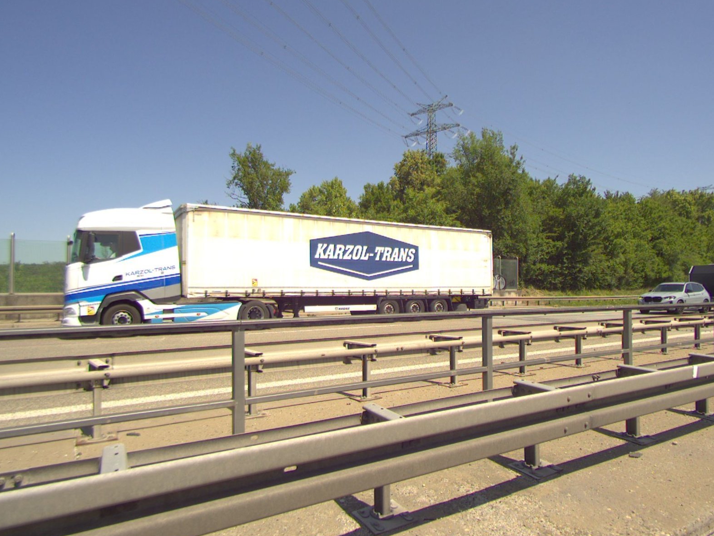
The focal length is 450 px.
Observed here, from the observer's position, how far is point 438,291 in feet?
62.7

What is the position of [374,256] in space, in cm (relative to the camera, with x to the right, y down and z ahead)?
(69, -43, 1761)

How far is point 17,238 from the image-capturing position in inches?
749

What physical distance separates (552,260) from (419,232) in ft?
91.9

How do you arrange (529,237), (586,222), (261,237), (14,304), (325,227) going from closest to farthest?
(261,237) → (325,227) → (14,304) → (529,237) → (586,222)

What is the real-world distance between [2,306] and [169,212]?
9.56 metres

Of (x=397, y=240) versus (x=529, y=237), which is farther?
(x=529, y=237)

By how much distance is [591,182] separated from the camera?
166ft

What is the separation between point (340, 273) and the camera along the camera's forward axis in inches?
661

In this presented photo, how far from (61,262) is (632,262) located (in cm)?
5427

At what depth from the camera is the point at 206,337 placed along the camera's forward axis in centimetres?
1143

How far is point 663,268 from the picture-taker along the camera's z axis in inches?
2227

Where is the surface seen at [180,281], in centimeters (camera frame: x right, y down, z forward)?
(-550, 39, 1388)

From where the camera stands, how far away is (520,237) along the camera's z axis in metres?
38.2

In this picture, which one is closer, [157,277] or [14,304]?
[157,277]

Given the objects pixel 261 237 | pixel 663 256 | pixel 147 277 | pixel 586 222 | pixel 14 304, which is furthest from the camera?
pixel 663 256

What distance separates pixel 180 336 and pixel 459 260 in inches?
495

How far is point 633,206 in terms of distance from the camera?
57.0m

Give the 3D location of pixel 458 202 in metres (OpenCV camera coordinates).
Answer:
(8.93, -5.60, 39.57)

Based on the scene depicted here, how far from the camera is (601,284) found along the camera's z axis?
47346mm

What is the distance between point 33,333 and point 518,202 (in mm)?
32978

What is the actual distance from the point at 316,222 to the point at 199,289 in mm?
4718

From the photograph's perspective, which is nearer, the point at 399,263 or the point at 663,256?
the point at 399,263
